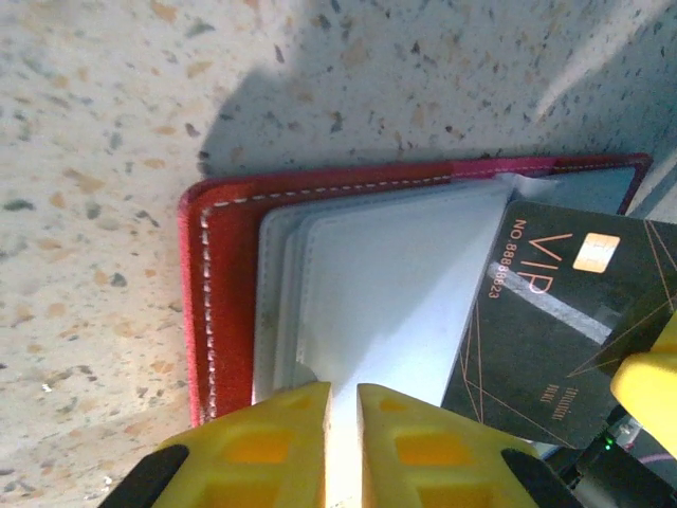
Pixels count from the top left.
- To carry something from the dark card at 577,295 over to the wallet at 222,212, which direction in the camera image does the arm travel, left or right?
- left
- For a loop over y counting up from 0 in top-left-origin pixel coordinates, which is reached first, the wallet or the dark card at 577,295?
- the wallet
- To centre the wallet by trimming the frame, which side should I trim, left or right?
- right
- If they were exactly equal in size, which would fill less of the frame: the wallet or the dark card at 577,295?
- the dark card
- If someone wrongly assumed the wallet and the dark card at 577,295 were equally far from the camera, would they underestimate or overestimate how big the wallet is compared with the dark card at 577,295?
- overestimate
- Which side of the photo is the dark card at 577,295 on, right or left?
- right
